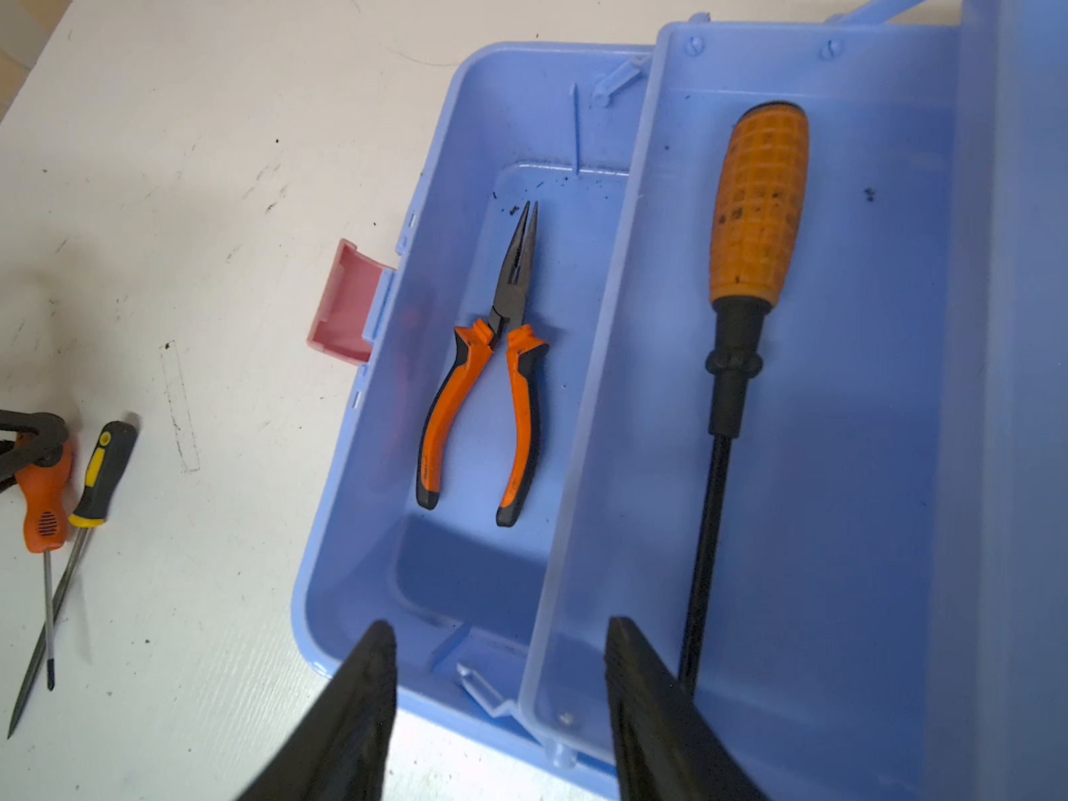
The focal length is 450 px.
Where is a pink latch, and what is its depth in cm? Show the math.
Position in the image: (334, 335)
Edges: (335, 356), (368, 257)
Size in pixels = √((368 − 335)² + (356 − 257)²) = 104 px
Actual size ≈ 4.7 cm
Distance = focal length × actual size / size in pixels = 450 × 4.7 / 104 = 20.3 cm
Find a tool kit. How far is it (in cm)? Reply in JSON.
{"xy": [584, 131], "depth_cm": 24.4}
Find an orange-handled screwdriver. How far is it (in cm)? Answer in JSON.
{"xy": [41, 479], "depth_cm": 28.0}
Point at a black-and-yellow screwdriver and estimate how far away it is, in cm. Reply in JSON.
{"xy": [117, 438], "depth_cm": 28.1}
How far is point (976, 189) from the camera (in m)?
0.111
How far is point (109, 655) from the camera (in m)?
0.259
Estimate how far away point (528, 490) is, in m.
0.233
